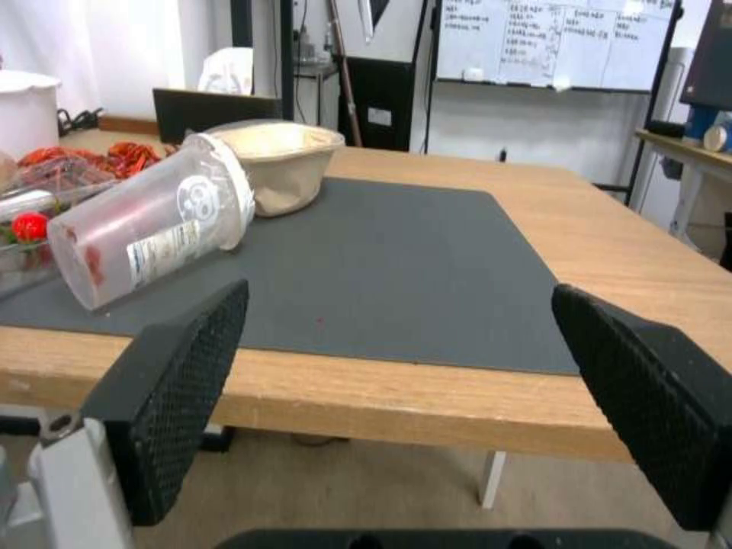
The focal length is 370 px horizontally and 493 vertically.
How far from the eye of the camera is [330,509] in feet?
3.25

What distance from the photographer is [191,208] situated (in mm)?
303

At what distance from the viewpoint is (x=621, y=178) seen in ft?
9.54

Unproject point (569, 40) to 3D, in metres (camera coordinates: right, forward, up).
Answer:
(1.313, 2.360, 1.139)

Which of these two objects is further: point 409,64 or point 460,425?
point 409,64

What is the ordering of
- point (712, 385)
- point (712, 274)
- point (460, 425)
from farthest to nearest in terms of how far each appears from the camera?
1. point (712, 274)
2. point (460, 425)
3. point (712, 385)

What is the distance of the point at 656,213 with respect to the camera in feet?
8.80

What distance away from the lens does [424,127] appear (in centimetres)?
278.6

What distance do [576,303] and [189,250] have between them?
0.29 m

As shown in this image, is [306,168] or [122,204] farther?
[306,168]

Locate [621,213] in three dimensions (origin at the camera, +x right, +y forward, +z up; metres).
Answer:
(0.372, 0.535, 0.068)

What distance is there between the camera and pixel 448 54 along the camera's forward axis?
234.0cm

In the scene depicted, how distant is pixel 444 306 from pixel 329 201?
24.6 centimetres

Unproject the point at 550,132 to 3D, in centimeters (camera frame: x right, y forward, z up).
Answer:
(140.3, 280.7, 82.4)

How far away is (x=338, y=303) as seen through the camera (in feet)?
0.99

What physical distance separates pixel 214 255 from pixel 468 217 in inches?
12.26

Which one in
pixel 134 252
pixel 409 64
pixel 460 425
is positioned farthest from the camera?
pixel 409 64

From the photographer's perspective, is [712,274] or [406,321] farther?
[712,274]

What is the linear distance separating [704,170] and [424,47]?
1866mm

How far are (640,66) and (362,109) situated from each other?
6.248ft

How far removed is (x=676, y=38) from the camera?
2444 mm

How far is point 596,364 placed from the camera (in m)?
0.10

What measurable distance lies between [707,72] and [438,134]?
6.133 feet
